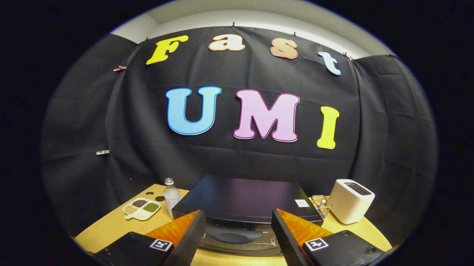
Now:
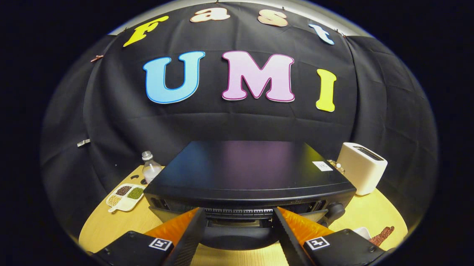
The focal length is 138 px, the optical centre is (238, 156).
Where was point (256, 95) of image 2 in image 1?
[263, 135]
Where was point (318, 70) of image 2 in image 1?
[322, 107]
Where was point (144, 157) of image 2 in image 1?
[167, 182]
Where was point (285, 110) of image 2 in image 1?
[287, 149]
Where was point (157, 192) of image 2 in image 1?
[181, 211]
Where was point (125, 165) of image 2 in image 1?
[139, 180]
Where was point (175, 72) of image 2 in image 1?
[194, 105]
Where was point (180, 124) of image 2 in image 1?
[195, 154]
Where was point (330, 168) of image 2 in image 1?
[307, 205]
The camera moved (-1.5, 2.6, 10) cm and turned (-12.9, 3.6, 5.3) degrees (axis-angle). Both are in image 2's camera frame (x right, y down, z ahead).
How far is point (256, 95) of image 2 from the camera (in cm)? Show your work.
In image 1: (263, 135)
Lens distortion: too large to triangulate
Depth by eye ≈ 59.2 cm
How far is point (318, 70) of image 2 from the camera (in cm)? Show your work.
In image 1: (322, 107)
Lens distortion: too large to triangulate
Depth by eye ≈ 53.6 cm
